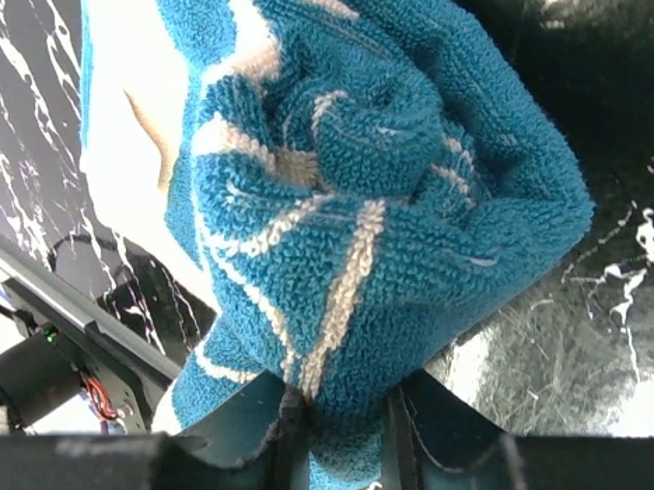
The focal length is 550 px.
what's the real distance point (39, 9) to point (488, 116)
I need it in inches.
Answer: 9 inches.
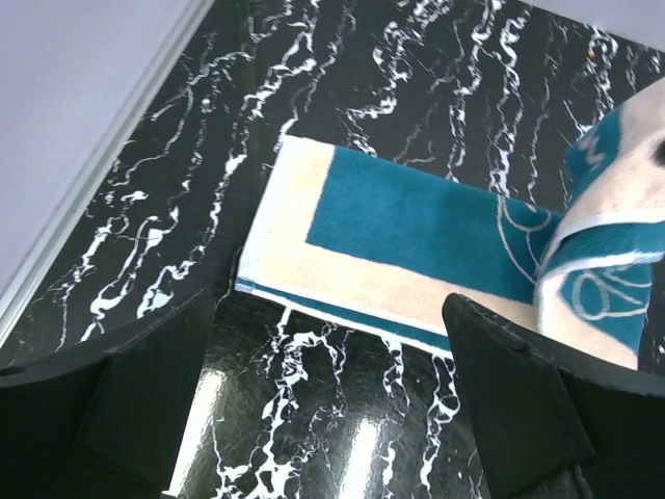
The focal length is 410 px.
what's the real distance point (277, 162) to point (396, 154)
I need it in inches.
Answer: 5 inches.
